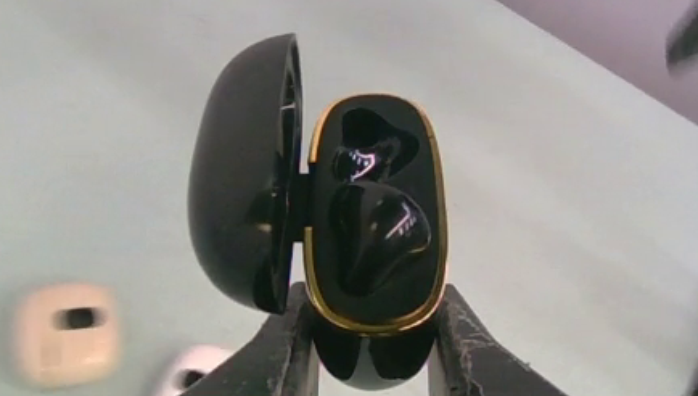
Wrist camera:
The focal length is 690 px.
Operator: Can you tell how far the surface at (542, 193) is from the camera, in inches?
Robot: 20.1in or so.
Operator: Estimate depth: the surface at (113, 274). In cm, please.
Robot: Around 38.3cm.
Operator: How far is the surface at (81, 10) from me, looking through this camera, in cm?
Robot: About 53.7cm from the camera.
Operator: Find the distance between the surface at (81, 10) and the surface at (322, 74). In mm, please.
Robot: roughly 187mm
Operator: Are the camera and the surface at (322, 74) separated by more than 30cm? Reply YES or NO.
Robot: YES
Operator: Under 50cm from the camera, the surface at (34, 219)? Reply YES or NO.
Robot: YES
